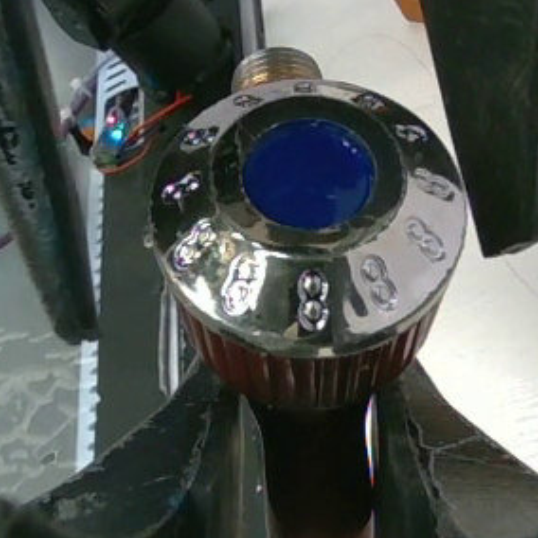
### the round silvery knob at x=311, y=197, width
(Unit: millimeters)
36 millimeters

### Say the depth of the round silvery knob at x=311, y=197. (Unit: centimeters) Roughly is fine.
9 centimeters

